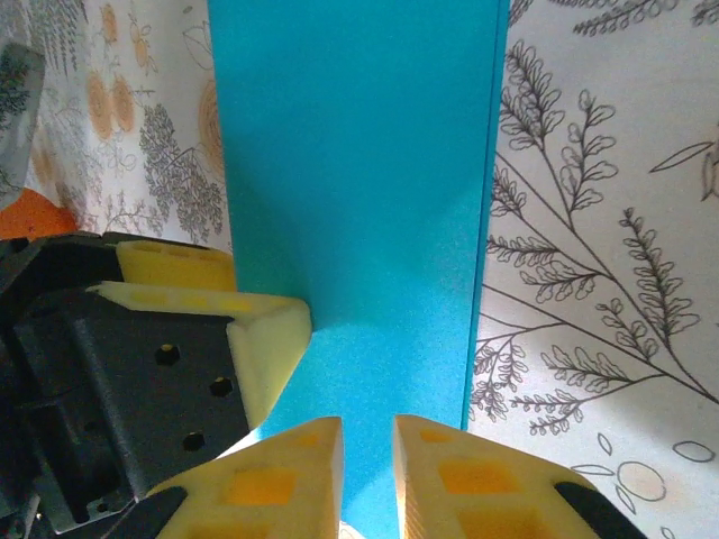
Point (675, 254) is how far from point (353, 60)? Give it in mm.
87 mm

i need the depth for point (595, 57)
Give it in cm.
8.0 cm

